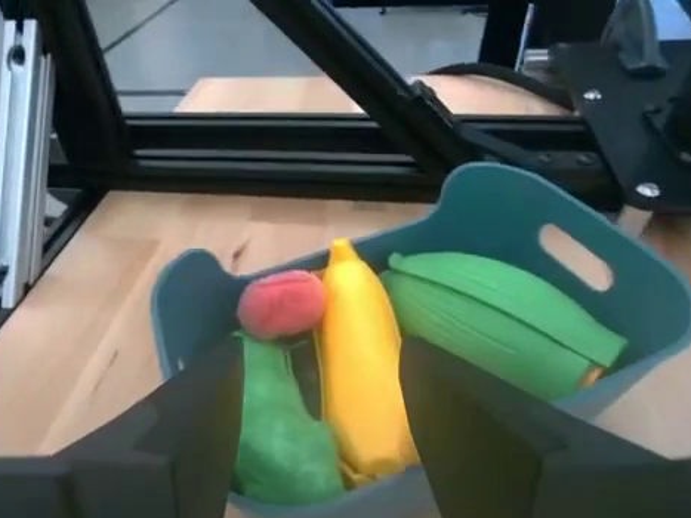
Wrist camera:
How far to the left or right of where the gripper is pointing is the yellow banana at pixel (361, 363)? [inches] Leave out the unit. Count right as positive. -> 0.6
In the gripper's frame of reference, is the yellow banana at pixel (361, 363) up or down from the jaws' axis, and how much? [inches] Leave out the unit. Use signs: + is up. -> -1.1
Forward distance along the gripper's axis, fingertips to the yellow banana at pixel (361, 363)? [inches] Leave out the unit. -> 1.5
